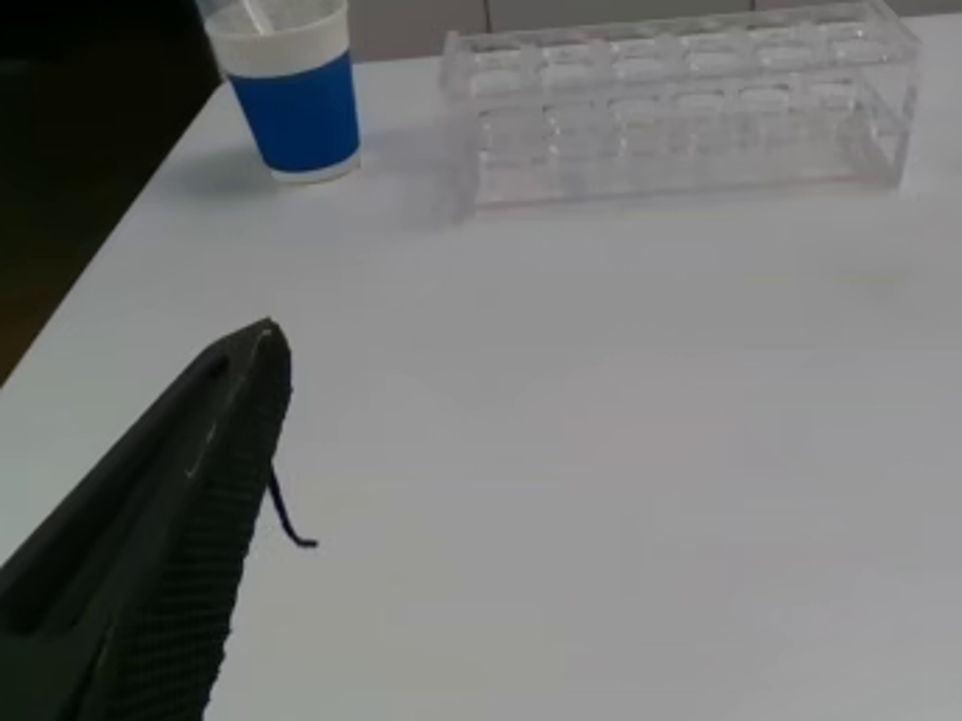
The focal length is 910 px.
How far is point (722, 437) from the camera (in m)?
0.35
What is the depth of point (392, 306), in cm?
43.2
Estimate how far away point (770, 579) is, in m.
0.30
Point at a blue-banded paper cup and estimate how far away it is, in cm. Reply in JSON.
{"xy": [289, 68], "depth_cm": 48.7}
